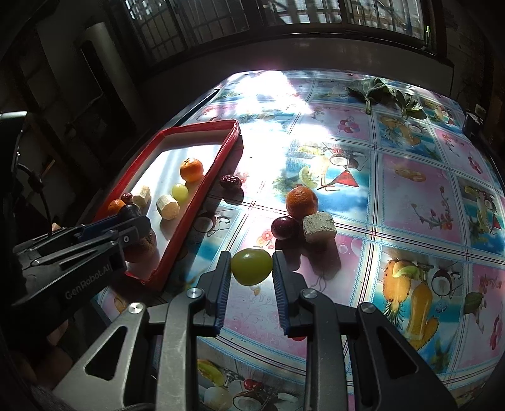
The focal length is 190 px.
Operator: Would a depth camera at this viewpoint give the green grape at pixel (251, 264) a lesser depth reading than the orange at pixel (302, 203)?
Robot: Yes
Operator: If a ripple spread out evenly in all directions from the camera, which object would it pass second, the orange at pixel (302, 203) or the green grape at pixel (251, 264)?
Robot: The orange
